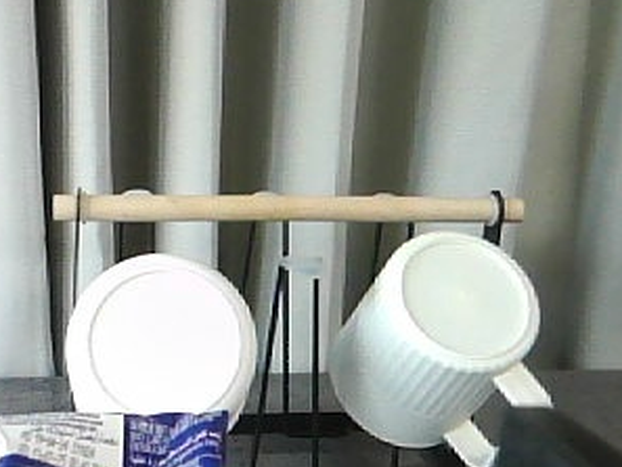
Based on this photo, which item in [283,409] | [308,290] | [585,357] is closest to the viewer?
[308,290]

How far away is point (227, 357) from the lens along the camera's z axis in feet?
1.48

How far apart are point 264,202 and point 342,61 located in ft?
0.46

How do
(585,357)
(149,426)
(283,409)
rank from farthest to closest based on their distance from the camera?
(585,357) > (283,409) > (149,426)

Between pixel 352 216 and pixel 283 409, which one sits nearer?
pixel 352 216

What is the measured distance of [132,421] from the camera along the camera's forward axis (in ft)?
0.87

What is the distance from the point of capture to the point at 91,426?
25.7cm

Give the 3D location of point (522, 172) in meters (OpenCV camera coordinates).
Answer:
(0.142, -0.041, 0.714)

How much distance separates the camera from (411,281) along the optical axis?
49.5cm

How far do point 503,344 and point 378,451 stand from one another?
17.3cm

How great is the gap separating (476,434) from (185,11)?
0.29 m

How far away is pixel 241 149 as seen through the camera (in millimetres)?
683

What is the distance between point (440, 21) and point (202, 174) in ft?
0.60

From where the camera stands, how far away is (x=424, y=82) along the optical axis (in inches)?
27.44

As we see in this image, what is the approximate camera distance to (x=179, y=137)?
63.7 centimetres

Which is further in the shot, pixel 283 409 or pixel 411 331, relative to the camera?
pixel 283 409

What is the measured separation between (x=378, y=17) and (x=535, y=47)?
0.10 meters

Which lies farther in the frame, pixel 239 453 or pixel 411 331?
pixel 239 453

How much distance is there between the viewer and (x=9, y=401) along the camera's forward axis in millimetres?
667

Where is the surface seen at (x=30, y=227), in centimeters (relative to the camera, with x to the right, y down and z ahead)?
(-18.1, -0.4, 64.9)

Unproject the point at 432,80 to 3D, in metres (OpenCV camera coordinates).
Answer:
(0.080, -0.101, 0.691)

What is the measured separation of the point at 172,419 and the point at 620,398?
0.55 metres

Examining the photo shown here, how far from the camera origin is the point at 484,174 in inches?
27.61
